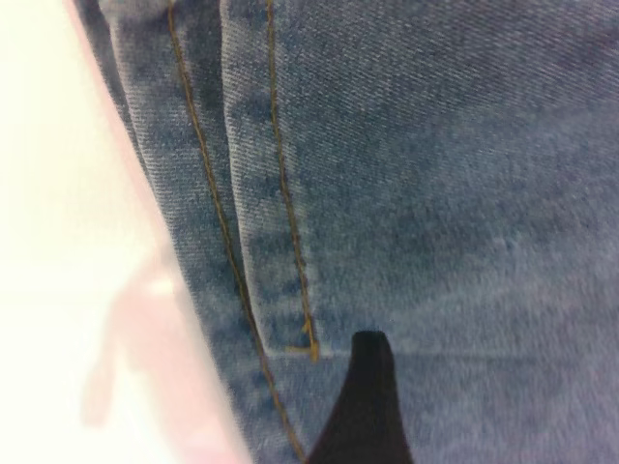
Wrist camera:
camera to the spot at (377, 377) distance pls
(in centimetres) 10.5
